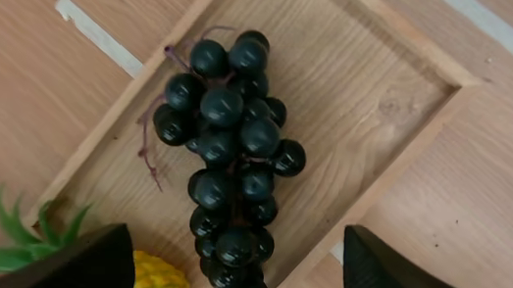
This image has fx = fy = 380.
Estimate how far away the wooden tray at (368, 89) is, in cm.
23.2
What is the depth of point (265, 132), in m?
0.188
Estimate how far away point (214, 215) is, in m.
0.197
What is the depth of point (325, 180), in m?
0.235
